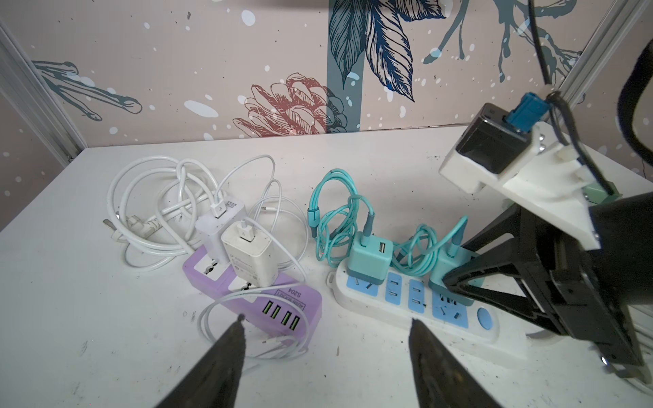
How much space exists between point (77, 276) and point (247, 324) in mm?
220

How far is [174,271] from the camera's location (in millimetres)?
285

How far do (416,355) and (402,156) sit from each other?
17.38 inches

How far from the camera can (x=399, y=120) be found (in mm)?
601

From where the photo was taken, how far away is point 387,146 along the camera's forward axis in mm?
508

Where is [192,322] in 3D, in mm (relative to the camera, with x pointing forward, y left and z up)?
(245, 142, -118)

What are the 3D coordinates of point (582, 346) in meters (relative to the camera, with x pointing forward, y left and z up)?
(0.246, -0.270, -0.141)

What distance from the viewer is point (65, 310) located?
24.7cm

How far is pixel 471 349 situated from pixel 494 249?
0.382 feet

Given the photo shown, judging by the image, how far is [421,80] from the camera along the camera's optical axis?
0.551m

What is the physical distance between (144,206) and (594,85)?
1.024 m

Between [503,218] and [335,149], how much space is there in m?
0.347

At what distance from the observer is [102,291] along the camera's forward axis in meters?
0.264

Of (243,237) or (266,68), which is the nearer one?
(243,237)

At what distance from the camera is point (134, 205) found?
35.8 centimetres

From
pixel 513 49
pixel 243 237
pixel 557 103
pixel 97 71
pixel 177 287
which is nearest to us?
pixel 557 103

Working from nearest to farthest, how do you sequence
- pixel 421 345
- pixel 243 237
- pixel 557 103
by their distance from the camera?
1. pixel 421 345
2. pixel 557 103
3. pixel 243 237

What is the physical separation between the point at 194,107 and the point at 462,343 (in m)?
0.592

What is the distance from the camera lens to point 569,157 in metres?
0.133

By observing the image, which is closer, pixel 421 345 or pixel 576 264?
pixel 421 345

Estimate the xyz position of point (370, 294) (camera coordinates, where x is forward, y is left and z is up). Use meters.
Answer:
(0.245, -0.047, -0.090)

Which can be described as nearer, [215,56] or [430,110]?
[215,56]

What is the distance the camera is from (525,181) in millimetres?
140
